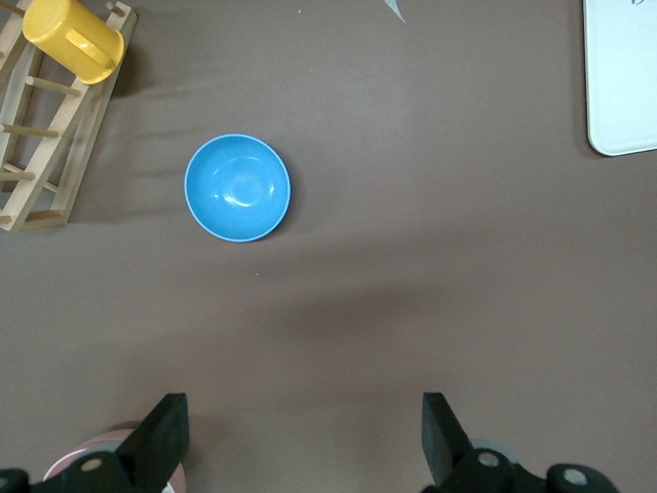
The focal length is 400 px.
Starting from the current fingertip position, how should the arm move in the gripper frame to reach the blue bowl at pixel [236, 177]? I need it in millimetres.

left by 118 / up by 128 / forward by 380

